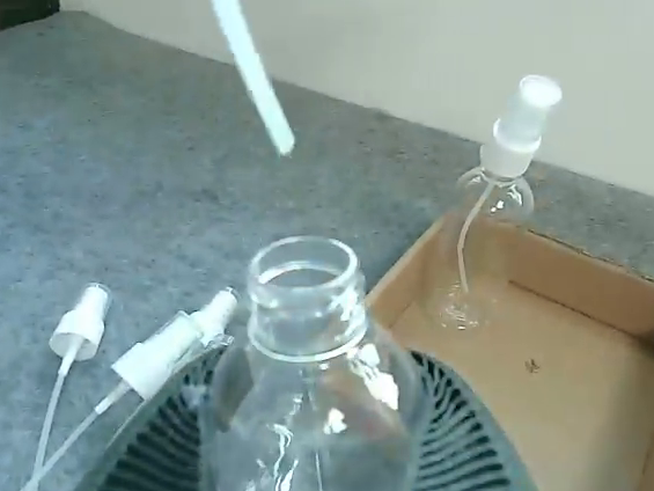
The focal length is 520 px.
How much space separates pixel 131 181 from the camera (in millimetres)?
406

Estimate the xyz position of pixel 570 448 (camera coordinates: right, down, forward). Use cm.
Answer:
(11.8, 9.9, 24.9)

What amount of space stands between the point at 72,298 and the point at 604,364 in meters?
0.309

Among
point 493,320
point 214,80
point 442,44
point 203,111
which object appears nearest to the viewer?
point 493,320

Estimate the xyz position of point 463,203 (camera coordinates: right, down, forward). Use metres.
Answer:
(0.069, -0.021, 0.263)

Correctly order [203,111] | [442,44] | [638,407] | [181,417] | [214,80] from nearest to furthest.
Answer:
[181,417] → [638,407] → [442,44] → [203,111] → [214,80]

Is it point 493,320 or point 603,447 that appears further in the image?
point 493,320

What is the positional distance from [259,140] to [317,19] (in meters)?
0.137

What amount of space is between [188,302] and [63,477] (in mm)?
111

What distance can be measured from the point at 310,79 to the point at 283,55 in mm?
38

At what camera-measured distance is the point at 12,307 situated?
30.8 cm

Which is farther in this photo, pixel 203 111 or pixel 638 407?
pixel 203 111

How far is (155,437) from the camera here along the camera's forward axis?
0.088 meters

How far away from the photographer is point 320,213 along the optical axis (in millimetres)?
383

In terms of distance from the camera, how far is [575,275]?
304mm

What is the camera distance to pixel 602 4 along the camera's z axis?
1.214ft

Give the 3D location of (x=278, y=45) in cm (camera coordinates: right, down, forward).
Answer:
(-4.9, -20.1, 53.5)

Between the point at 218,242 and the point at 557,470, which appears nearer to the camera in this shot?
the point at 557,470

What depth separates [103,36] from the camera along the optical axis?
2.054ft

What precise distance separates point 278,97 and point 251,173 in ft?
0.439

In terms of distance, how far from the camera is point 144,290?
12.64 inches

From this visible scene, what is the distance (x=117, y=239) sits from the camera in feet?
1.166

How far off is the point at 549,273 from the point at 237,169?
0.246 metres
